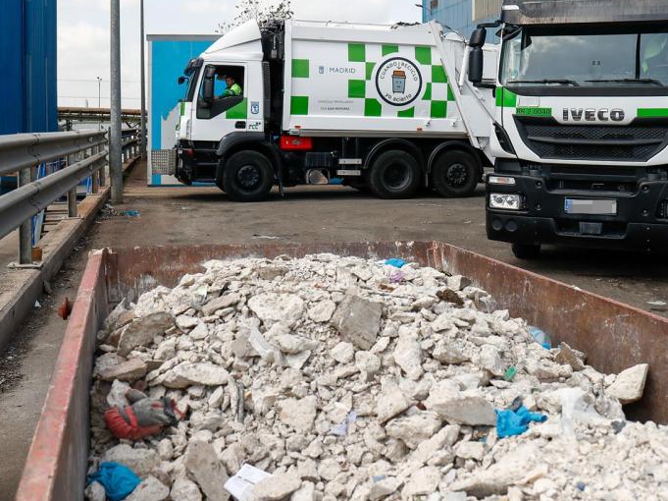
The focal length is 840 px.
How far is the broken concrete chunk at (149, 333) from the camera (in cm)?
350.6
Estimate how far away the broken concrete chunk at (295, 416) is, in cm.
293.4
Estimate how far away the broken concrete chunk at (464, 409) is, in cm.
278.3
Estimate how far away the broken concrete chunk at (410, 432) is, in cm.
276.6
